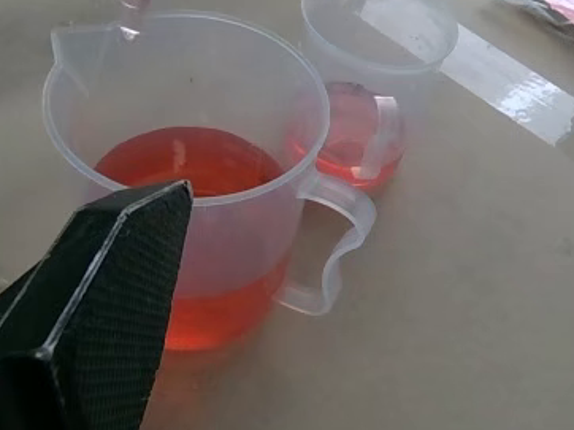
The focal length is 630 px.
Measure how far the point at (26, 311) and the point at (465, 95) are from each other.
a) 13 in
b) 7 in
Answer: a) 13 in
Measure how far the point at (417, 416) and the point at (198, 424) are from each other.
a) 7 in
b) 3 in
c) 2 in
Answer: b) 3 in
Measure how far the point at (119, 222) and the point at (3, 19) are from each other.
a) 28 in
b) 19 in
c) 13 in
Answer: c) 13 in
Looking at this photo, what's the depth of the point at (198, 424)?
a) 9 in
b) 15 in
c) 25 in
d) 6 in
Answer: a) 9 in
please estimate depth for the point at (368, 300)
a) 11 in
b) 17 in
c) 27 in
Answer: a) 11 in
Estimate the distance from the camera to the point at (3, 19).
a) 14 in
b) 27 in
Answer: a) 14 in
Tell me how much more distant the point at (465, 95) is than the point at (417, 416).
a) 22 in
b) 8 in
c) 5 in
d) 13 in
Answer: c) 5 in
